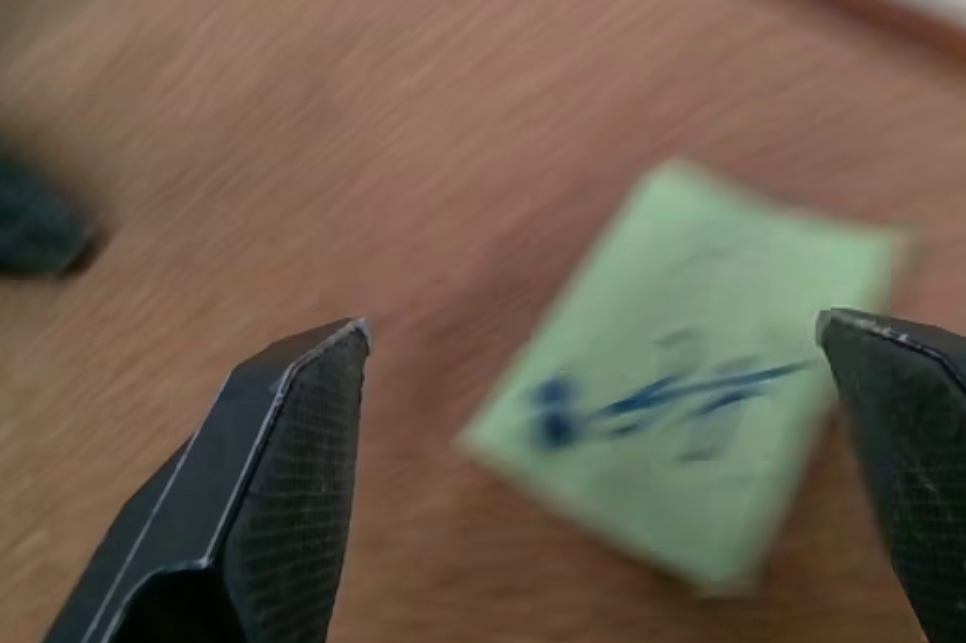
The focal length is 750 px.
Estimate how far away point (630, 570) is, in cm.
11.7
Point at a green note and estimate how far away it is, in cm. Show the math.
Position in the image: (700, 405)
Edges: (561, 295), (822, 423)
Size in pixels = √((822 − 561)² + (423 − 295)²) = 291 px
True size ≈ 5.3 cm
Depth = focal length × true size / size in pixels = 750 × 5.3 / 291 = 13.7 cm
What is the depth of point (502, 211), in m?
0.16
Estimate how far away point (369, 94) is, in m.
0.18
